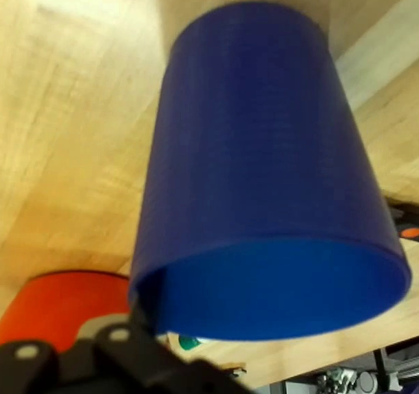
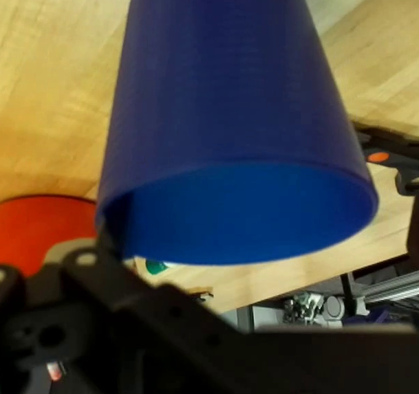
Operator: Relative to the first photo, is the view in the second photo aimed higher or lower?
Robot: lower
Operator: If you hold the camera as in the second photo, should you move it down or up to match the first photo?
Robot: up
